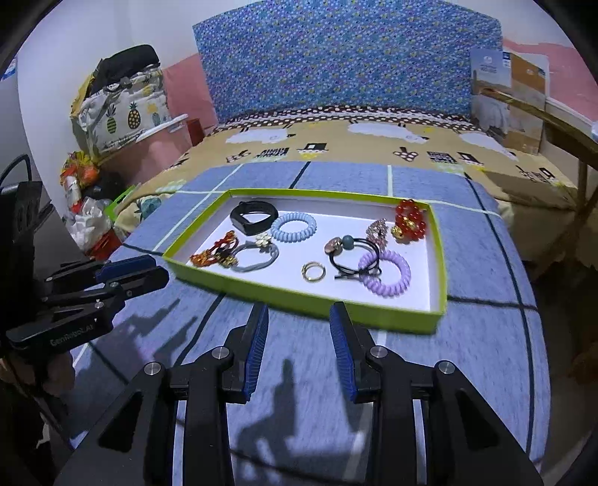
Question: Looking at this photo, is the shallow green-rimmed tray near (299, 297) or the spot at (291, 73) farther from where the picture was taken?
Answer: the spot at (291, 73)

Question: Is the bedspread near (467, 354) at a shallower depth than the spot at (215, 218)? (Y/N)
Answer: Y

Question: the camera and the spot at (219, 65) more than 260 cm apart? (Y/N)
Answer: N

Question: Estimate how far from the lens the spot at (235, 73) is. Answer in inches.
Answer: 43.7 in

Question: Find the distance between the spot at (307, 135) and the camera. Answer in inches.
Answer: 32.9 in

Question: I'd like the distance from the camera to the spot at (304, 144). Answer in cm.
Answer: 74.7 cm

